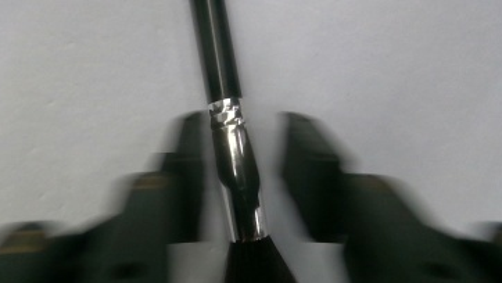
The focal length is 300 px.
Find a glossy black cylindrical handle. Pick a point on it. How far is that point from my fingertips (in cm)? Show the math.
Where the fingertips would meet: pixel (240, 153), depth: about 10.8 cm
Glossy black cylindrical handle: pixel (215, 50), depth: about 9.8 cm
Ahead = object depth - fingertip depth = 9.8 - 10.8 = -1.0 cm
Right of the fingertips: about -0.9 cm
Down from the fingertips: about -3.3 cm
Straight-line distance = sqrt(ahead^2 + right^2 + down^2) = sqrt((-1.0)^2 + (-0.9)^2 + (-3.3)^2) = 3.6 cm
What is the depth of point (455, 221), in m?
0.112
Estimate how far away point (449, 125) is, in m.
0.111
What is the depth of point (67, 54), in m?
0.105
